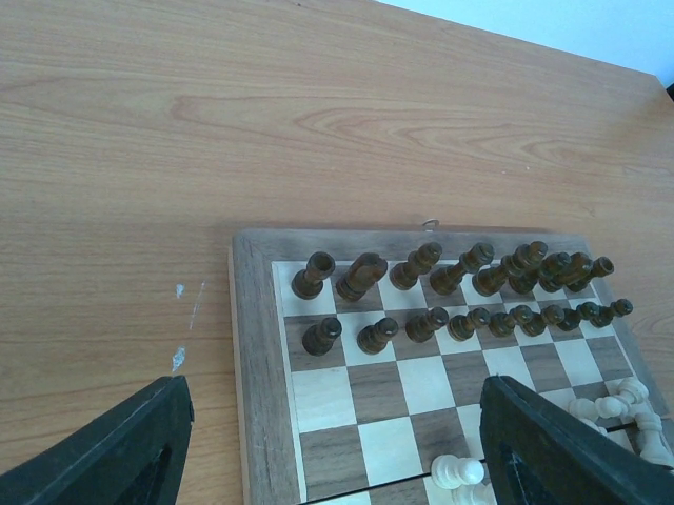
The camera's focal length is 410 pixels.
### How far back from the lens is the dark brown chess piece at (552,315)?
253 mm

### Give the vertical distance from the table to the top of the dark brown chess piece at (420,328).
51 mm

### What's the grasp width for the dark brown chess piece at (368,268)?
16 mm

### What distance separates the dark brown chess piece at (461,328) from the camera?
245 mm

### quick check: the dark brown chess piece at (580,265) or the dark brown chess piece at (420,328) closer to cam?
the dark brown chess piece at (420,328)

